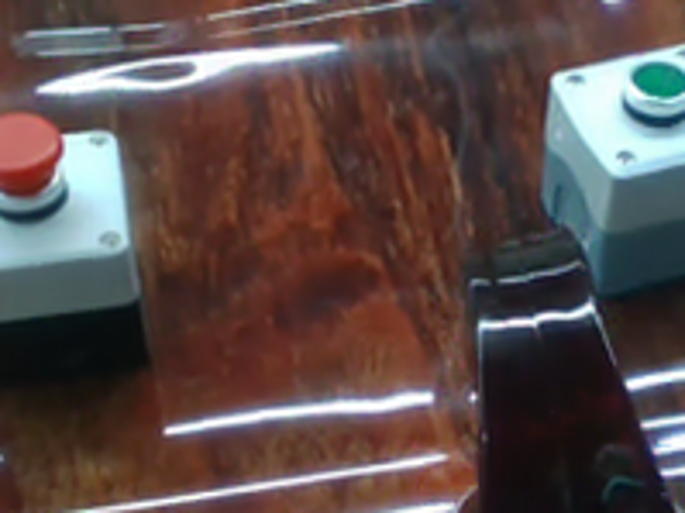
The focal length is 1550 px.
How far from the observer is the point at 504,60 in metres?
0.787

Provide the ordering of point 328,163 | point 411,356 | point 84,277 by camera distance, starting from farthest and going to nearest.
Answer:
point 328,163 → point 411,356 → point 84,277

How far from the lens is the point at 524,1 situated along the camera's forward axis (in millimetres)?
821

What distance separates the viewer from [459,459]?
2.017ft

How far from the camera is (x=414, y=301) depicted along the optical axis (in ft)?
2.215

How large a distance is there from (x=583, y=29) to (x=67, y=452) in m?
0.354

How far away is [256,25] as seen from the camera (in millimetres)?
808

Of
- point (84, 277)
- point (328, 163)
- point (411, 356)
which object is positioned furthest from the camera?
point (328, 163)

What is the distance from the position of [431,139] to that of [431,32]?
0.081m

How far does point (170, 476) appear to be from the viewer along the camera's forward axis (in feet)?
2.009

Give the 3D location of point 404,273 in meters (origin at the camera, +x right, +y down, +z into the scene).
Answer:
(0.027, 0.008, 0.687)

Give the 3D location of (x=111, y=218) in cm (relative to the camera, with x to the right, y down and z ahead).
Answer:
(-8.9, -1.4, 61.7)

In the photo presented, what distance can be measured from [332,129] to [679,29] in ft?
0.641

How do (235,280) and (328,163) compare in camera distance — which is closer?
(235,280)

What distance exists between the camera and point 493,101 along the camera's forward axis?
0.765 m

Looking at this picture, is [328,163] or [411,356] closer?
[411,356]

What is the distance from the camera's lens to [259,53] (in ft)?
2.607

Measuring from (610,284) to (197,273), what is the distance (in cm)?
18.0

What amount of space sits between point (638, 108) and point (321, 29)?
22.2 cm

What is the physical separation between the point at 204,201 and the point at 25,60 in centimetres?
13.7

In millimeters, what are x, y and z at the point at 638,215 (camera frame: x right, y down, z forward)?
(123, -17, 639)

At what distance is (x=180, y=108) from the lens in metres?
0.766
